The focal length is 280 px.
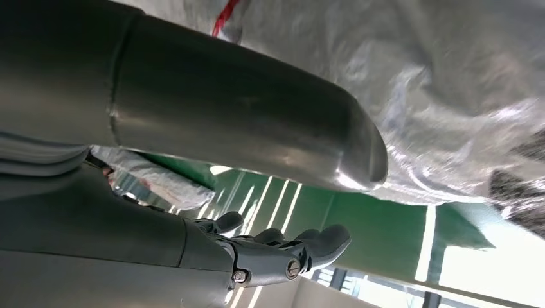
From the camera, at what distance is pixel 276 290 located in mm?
3560

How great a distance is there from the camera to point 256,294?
11.289 ft

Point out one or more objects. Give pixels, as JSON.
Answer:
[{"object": "package", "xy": [450, 97]}]
